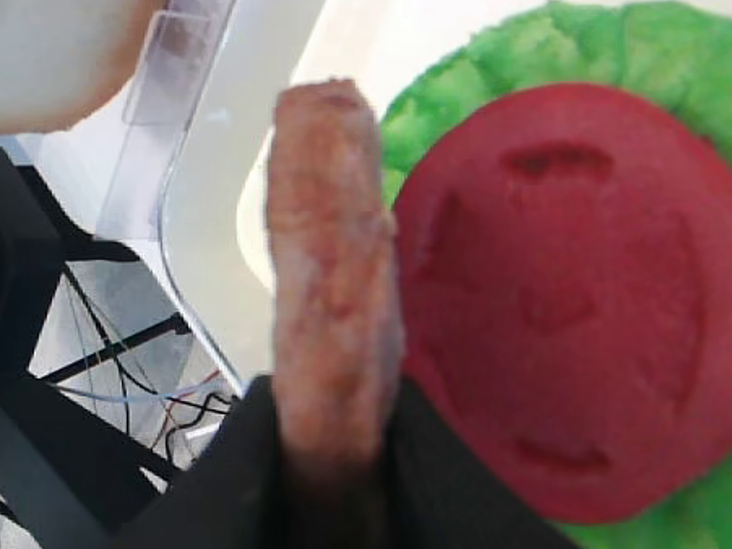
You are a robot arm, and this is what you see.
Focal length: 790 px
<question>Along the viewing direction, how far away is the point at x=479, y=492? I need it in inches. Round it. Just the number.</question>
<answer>3</answer>
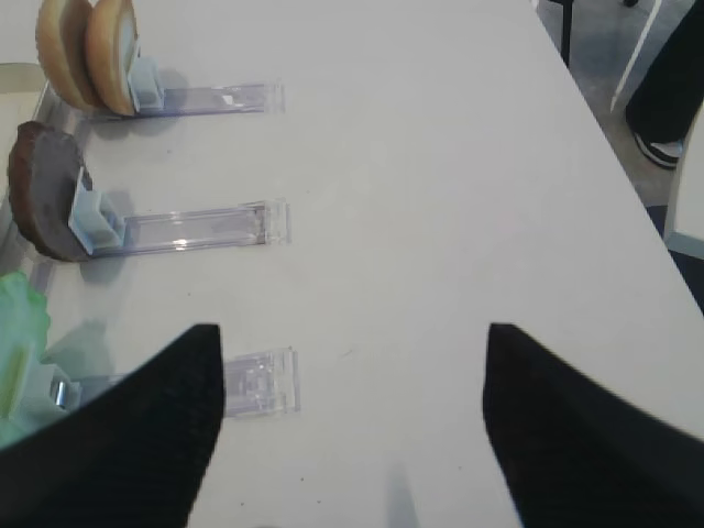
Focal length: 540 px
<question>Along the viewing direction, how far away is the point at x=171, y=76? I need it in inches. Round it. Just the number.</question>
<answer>20</answer>
